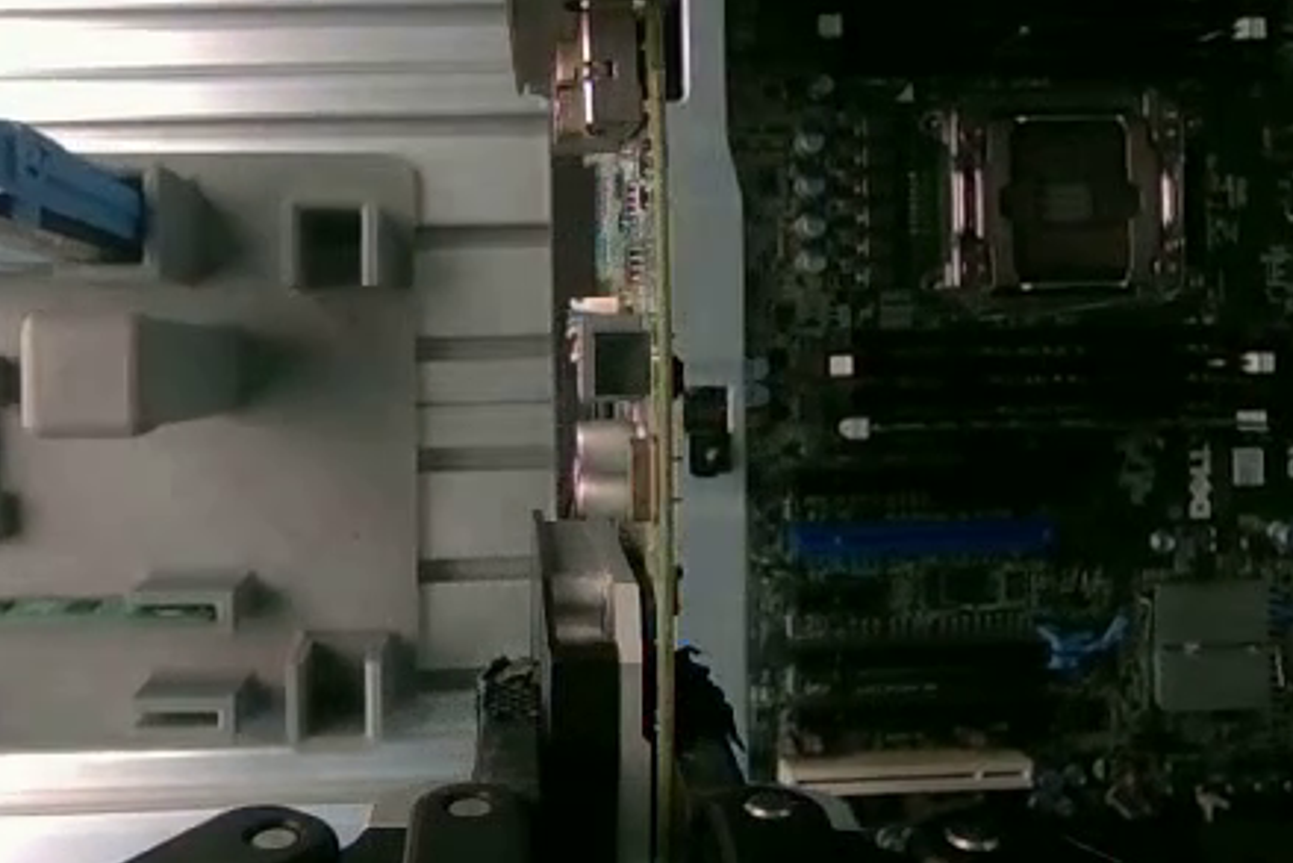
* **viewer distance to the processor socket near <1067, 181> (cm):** 40.4
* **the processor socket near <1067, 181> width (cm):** 8.3
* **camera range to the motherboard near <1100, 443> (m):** 0.409
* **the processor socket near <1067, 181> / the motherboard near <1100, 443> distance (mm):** 93
